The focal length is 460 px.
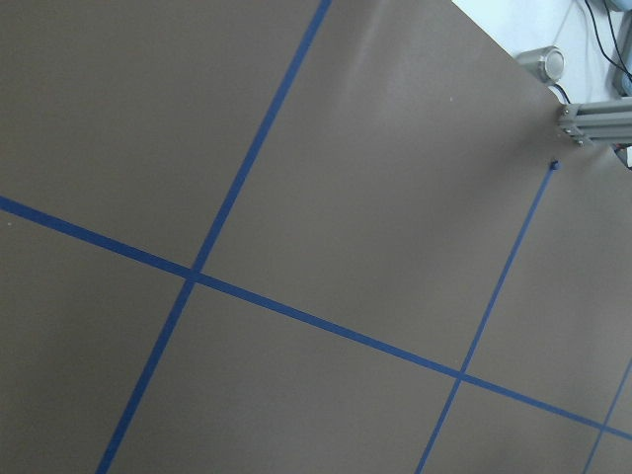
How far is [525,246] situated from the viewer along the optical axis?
2.134ft

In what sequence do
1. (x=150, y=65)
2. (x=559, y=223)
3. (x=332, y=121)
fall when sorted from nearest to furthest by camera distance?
(x=150, y=65), (x=332, y=121), (x=559, y=223)

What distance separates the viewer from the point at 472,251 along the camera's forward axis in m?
0.61

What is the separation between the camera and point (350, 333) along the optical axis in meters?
0.54

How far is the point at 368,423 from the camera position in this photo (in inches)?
22.72

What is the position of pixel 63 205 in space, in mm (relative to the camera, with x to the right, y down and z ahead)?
(-216, -29, 392)

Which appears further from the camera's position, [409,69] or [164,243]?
[409,69]

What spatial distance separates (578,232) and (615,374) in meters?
0.30

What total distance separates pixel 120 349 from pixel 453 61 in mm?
481

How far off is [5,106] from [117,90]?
85 mm

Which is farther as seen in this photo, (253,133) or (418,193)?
(418,193)

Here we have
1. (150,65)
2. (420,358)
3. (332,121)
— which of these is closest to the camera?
(150,65)

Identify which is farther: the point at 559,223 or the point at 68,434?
the point at 559,223

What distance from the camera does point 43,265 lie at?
39.2 cm

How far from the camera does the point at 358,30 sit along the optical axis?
1.592ft

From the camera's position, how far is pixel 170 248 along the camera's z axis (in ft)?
1.43

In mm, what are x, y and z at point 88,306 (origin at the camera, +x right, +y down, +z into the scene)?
(-205, 60, 413)

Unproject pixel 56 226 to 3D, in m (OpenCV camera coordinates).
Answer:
(-0.222, -0.011, 0.392)

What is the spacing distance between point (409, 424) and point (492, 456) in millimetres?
188

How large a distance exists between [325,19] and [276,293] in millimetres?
288

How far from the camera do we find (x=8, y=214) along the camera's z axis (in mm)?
375

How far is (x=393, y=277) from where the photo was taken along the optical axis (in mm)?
557

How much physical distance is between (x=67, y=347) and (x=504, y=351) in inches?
22.09
